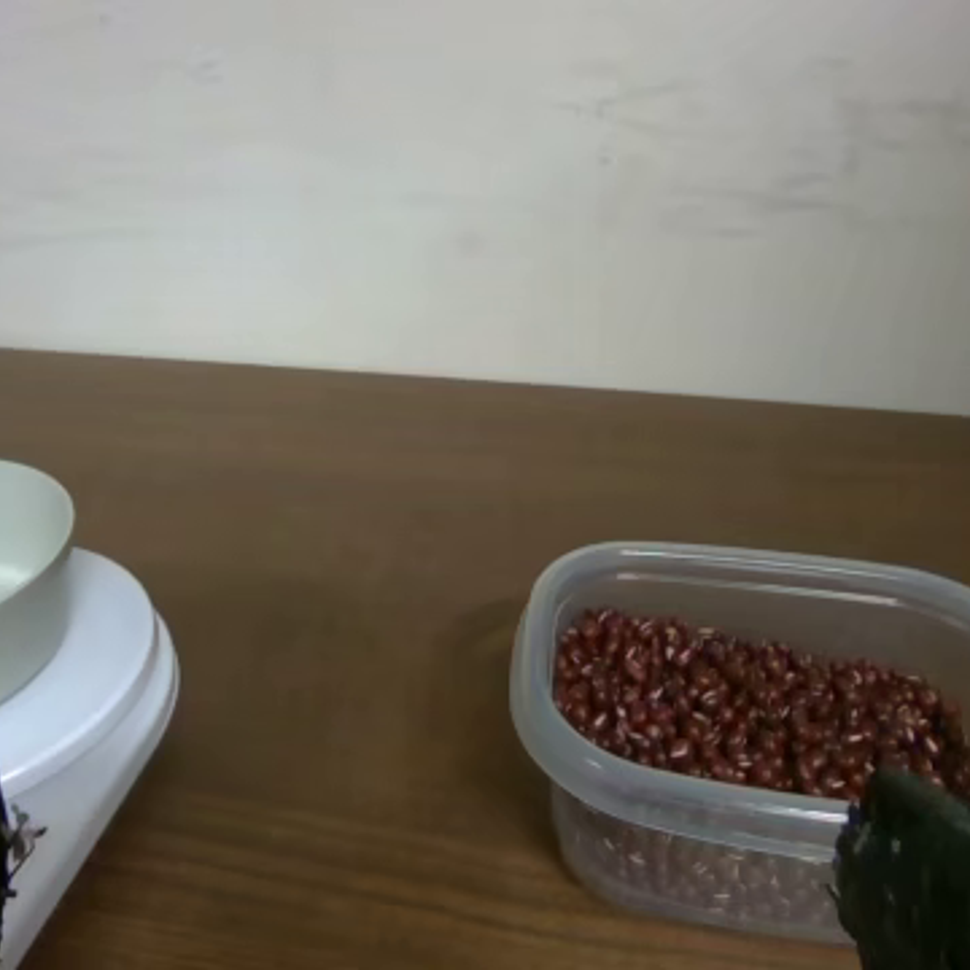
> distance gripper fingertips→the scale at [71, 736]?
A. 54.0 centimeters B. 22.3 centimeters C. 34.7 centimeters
B
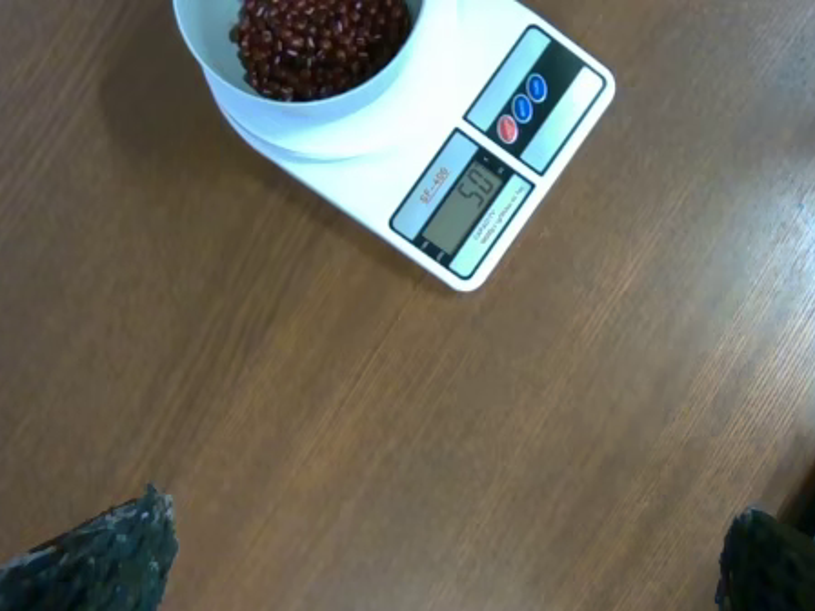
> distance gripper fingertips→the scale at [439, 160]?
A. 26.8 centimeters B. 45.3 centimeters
A
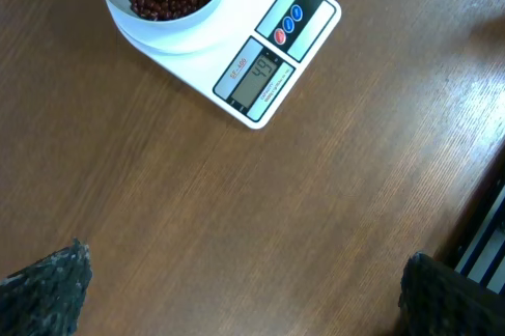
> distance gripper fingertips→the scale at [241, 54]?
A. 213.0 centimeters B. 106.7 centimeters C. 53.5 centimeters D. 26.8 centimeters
D
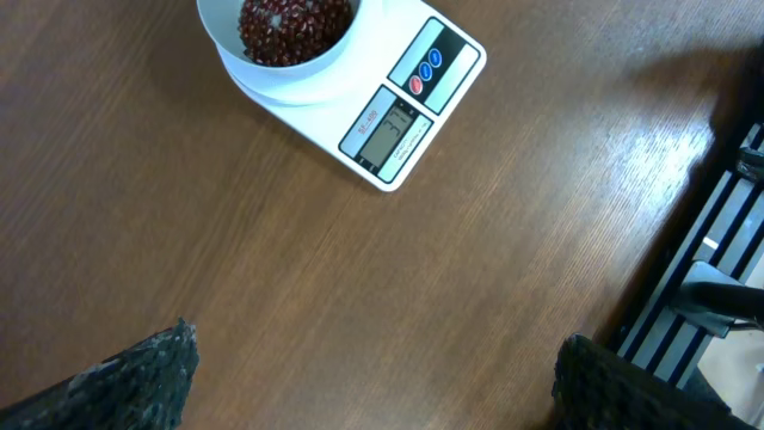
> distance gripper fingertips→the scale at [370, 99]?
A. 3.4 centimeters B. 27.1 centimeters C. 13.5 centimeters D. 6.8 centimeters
B
